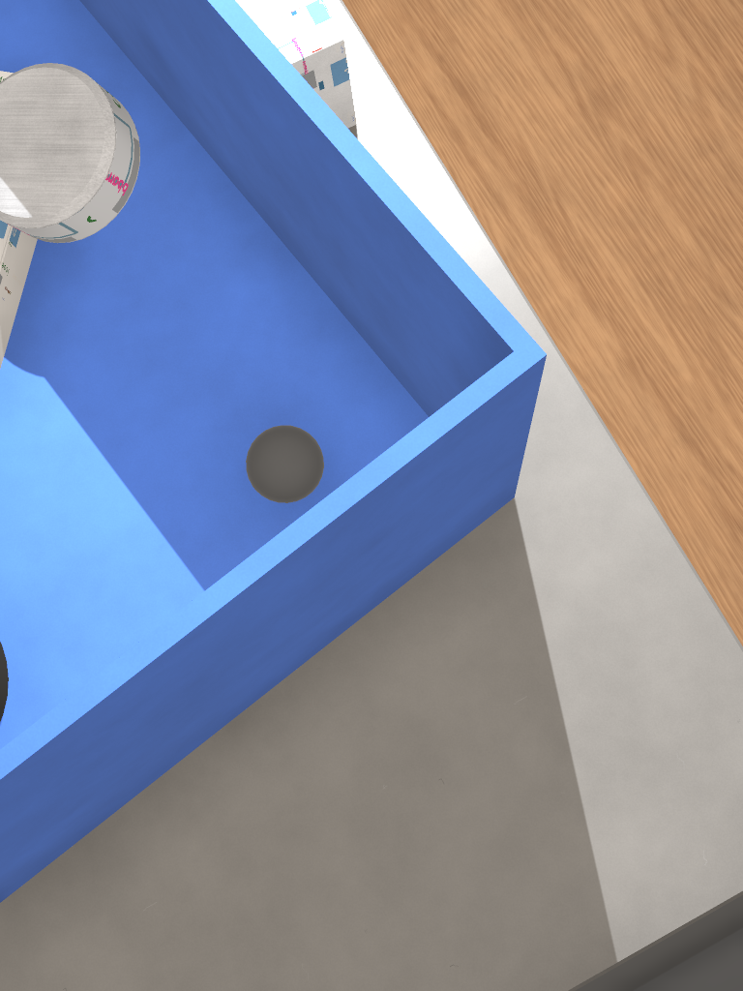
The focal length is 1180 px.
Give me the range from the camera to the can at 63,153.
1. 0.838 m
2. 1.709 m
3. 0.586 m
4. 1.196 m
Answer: 3.
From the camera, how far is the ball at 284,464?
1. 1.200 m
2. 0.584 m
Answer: 2.
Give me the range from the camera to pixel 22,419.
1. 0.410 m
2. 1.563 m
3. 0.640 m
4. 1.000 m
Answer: 3.
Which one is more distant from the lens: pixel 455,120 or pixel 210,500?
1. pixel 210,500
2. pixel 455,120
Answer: 2.
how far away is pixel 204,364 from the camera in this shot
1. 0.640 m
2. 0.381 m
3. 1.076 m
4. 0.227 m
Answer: 1.
